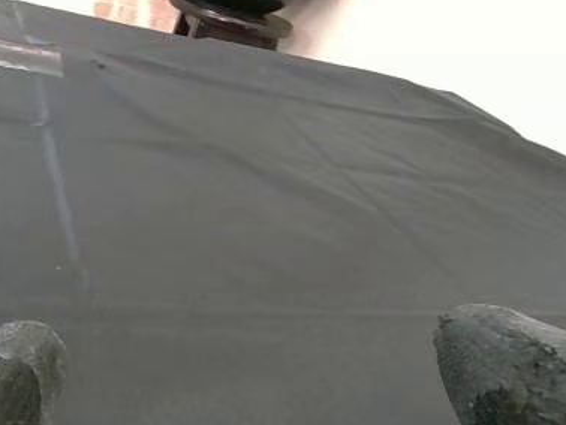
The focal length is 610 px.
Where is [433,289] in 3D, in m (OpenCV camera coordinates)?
(0.098, 0.052, 0.413)

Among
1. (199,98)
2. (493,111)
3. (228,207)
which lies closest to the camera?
(228,207)

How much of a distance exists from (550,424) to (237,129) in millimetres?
483

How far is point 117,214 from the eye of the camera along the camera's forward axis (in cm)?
35.0

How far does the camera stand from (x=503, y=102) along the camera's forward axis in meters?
0.997

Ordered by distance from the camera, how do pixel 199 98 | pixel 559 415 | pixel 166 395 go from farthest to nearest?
pixel 199 98 → pixel 166 395 → pixel 559 415

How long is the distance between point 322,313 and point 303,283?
1.07 inches

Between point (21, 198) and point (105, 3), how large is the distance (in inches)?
47.79

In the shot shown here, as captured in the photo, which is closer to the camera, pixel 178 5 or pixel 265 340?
pixel 265 340

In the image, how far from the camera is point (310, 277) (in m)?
0.368

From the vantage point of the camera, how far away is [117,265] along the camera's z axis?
306 millimetres

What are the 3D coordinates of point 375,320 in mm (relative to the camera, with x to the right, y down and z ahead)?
(52, 62, 351)

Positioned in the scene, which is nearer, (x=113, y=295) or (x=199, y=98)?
(x=113, y=295)

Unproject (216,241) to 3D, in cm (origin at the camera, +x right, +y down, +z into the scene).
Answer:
(-4.0, 1.8, 36.4)

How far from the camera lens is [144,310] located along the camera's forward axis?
0.925 feet

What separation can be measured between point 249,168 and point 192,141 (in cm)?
5.1

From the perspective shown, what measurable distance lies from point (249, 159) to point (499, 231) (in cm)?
22.9

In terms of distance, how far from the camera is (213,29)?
1.221 m

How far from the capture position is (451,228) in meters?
0.522

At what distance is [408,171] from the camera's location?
60.5 centimetres

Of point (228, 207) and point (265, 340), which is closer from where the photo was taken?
point (265, 340)

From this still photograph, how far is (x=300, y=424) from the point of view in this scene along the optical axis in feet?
0.836

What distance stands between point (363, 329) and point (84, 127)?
0.808 feet
